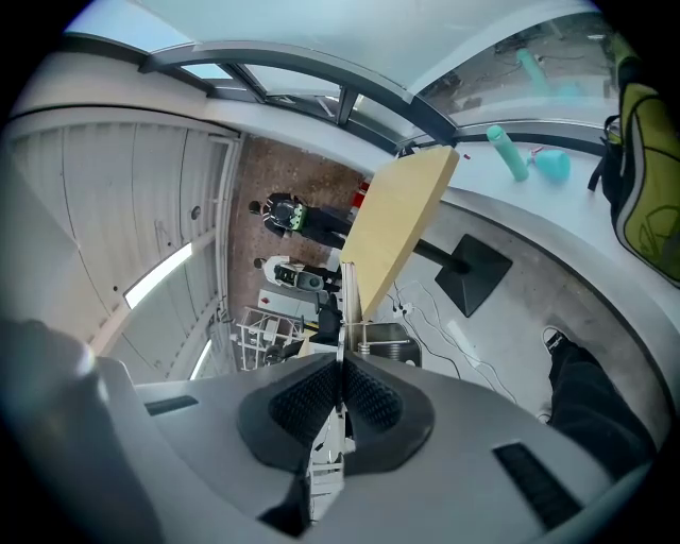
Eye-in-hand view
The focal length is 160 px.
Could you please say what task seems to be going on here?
It's not clear; perhaps moving a gripper near a tabletop.
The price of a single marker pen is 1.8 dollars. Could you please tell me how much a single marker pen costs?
1.8 dollars.
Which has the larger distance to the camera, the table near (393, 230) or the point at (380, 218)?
The point at (380, 218).
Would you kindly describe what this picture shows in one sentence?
A wide-angle view from a gripper shows a pale yellow tabletop on a dark stand, a window ledge with turquoise items and a yellow-green bag, and people in the background of an indoor space.
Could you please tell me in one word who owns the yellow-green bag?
Unknown; the photo can't show who owns it.
